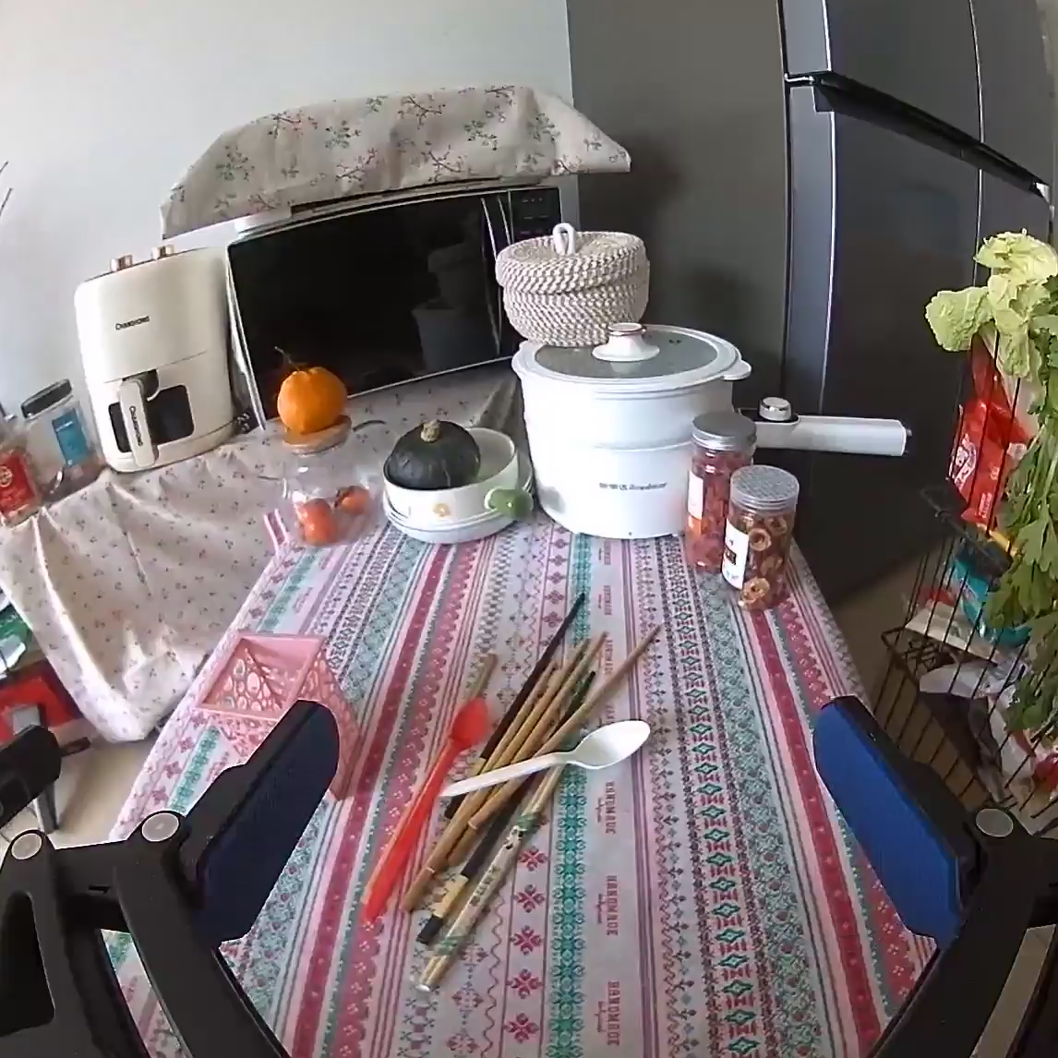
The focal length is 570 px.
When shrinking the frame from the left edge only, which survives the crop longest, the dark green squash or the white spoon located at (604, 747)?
the white spoon
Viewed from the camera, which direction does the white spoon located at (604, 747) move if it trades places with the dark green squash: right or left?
left
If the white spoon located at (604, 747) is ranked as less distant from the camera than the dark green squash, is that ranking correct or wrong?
correct
